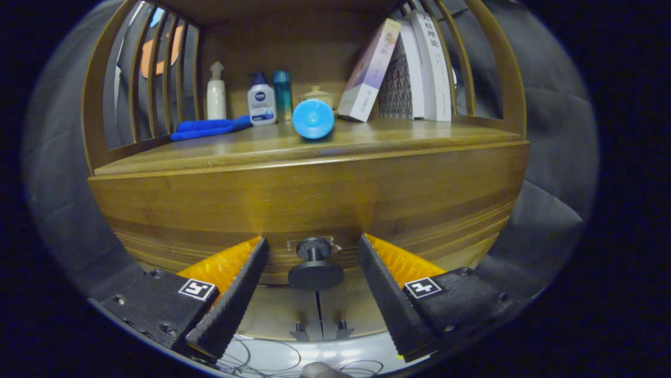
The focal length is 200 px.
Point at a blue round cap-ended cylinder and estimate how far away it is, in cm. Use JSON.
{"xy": [313, 119], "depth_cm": 14.6}
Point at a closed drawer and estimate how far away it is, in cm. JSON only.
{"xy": [307, 202], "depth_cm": 12.6}
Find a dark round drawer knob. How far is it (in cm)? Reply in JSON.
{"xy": [316, 266], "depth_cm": 10.1}
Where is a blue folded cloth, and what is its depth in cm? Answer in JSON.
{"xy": [207, 128], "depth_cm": 31.2}
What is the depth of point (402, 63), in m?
0.290
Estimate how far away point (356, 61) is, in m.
0.404
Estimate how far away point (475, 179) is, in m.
0.129
